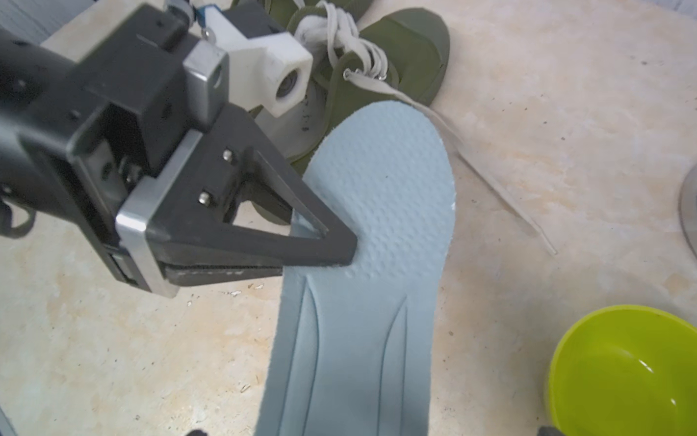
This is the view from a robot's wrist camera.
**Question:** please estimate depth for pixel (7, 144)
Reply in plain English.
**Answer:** That's 11.6 cm.

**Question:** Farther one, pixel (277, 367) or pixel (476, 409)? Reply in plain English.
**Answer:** The more distant is pixel (476, 409).

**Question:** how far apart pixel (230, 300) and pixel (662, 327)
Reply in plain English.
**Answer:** The distance is about 32.0 cm.

